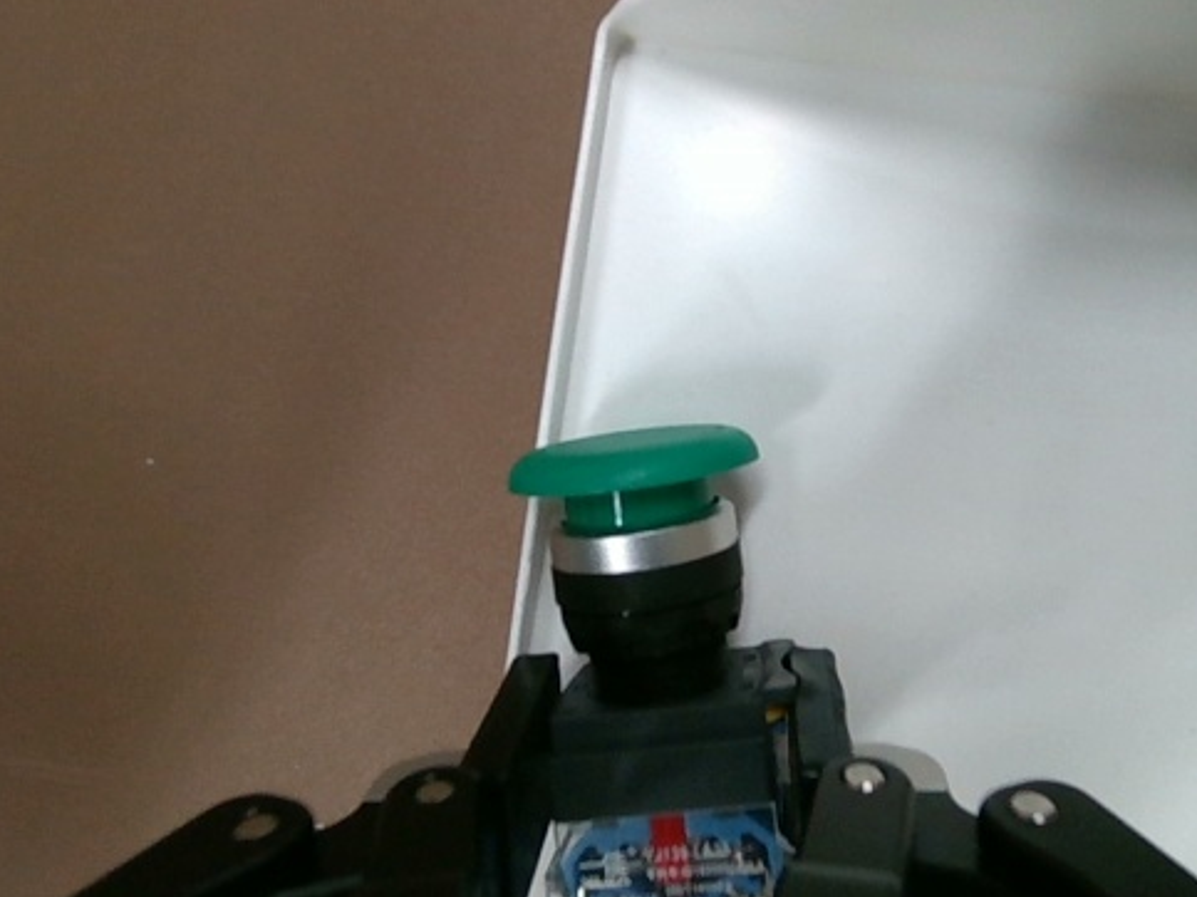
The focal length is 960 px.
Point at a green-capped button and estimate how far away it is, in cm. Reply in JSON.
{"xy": [625, 481], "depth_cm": 13.8}
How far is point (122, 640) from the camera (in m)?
0.26
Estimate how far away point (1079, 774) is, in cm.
16.6
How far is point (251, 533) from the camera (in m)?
0.26
